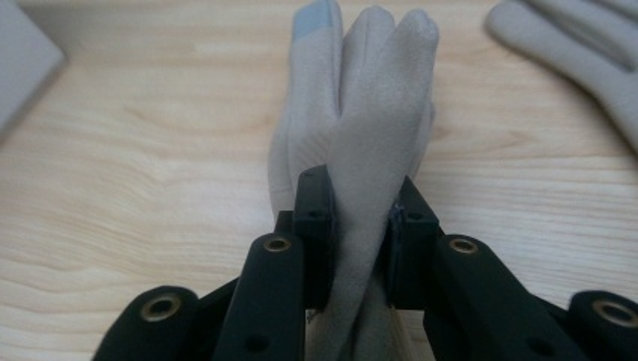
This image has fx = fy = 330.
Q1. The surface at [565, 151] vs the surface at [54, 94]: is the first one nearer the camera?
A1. yes

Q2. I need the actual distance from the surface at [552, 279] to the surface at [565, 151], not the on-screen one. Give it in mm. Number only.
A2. 62

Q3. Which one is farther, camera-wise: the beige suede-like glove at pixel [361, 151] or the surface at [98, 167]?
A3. surface at [98, 167]

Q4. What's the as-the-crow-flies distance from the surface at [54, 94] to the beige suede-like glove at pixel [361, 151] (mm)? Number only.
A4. 241

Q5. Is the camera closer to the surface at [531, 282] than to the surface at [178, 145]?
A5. yes

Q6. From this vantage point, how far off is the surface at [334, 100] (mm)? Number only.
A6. 108

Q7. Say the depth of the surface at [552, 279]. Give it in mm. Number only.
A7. 122

